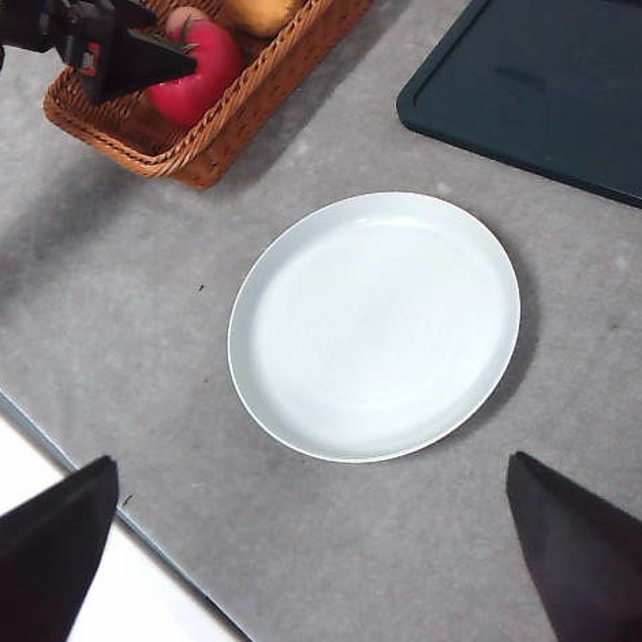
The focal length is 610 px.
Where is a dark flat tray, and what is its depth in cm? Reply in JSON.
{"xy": [589, 96], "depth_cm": 41.1}
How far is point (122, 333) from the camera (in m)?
0.47
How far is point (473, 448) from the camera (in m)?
0.34
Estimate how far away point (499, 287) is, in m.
0.37
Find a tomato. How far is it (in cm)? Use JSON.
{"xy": [201, 62], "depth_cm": 46.2}
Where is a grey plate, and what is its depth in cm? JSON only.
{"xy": [372, 321], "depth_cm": 39.3}
